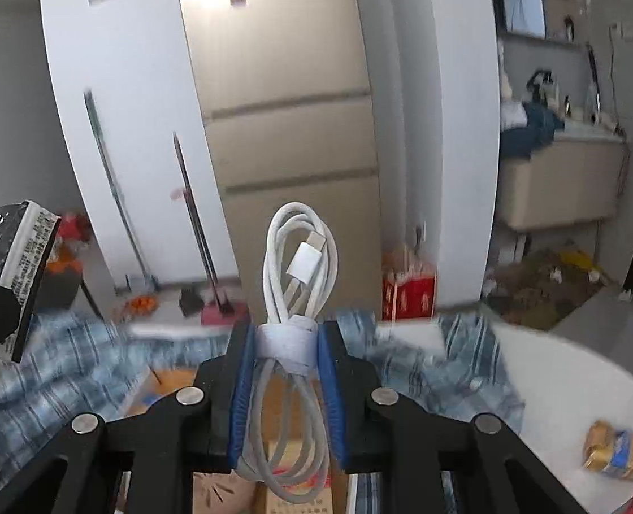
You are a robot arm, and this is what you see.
> Between pixel (408, 24) and pixel (81, 18), how far is it? (in millimeters) Number only.
1498
> Between pixel (263, 136) and pixel (489, 108), how far is it? (in millimeters) Number only.
794
> Between pixel (427, 266) and pixel (469, 405), how far is it? (in millimeters) Number only.
1200
> How far does pixel (81, 18) lie from the point of view of this shot? (in millimeters) Number only.
1074
> Tell me whether pixel (469, 405) is closer to the camera than pixel (155, 49).
yep
> Where along the depth axis is pixel (489, 108), counting from the camera? (in millimeters) Number only.
1034
